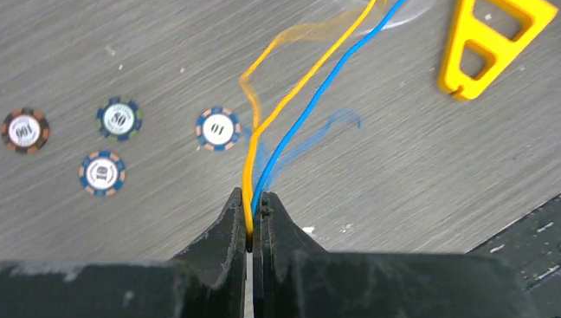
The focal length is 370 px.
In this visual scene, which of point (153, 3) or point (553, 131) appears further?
point (553, 131)

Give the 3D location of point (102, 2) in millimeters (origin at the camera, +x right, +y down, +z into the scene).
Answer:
(-163, -144, 331)

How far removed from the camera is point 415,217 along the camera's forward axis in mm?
368

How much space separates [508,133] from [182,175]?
1.059ft

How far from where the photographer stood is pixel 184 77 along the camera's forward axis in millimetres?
340

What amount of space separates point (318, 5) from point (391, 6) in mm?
73

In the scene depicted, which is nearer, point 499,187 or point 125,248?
point 125,248

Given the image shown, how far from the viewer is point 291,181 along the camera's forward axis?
1.157 ft

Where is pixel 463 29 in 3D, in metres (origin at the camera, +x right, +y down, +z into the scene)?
(0.174, -0.124, 0.359)

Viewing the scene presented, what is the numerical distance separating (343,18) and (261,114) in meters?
0.122

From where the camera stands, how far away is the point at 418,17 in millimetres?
370

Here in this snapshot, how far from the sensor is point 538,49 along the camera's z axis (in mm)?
386

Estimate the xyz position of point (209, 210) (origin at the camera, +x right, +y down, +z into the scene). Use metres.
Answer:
(-0.066, 0.047, 0.343)

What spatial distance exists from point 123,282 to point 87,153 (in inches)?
13.32

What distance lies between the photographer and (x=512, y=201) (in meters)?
0.381

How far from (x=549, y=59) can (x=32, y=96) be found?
0.502 m

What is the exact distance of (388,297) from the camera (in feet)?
0.106

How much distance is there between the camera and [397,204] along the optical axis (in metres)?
0.366

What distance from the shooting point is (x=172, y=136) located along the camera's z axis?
13.33 inches

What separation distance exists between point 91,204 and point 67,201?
0.021 metres
